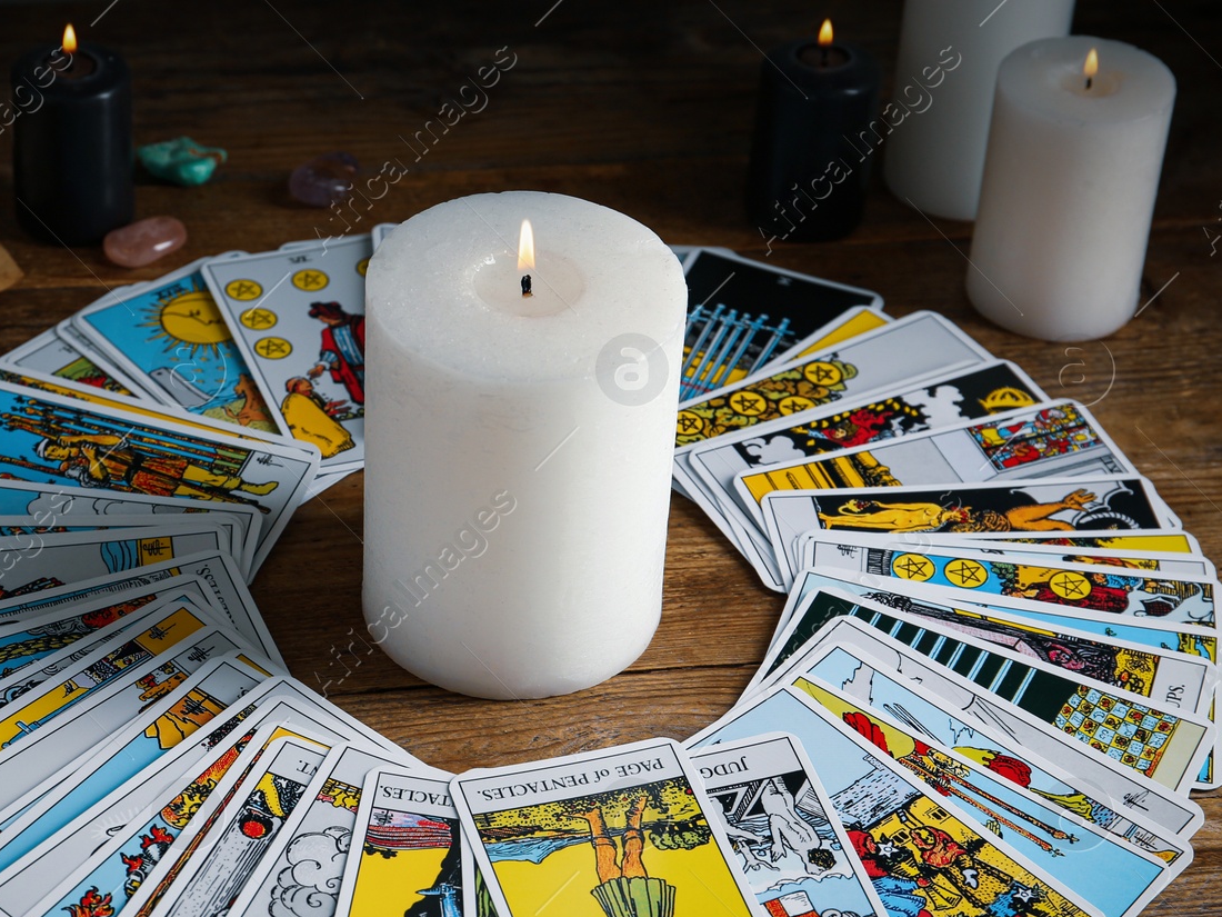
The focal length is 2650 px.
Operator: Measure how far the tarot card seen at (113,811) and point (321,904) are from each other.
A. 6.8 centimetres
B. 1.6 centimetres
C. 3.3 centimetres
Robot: A.
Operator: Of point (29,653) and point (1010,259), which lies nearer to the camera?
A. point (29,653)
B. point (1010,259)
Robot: A.
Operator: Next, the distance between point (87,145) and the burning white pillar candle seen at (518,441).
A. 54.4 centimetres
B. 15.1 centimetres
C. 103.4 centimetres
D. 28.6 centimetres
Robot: D.
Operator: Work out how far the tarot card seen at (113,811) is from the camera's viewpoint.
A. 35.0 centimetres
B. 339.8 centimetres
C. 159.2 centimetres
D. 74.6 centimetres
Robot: D.
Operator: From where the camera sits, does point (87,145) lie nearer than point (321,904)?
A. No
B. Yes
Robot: A.
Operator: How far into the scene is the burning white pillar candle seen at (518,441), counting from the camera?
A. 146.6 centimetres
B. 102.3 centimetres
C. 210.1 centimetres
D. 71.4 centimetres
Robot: D.
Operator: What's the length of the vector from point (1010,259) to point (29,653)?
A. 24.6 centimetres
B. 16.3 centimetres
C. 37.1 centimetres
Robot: C.
